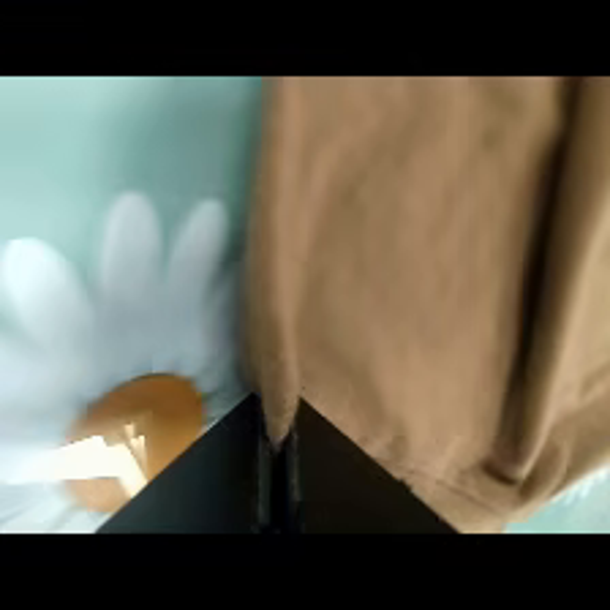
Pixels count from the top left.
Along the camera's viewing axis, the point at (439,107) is seventeen centimetres out.
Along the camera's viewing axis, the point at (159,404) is fifteen centimetres out.
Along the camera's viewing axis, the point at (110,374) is fourteen centimetres out.
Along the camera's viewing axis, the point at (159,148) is thirteen centimetres out.
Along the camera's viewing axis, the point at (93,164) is twelve centimetres out.
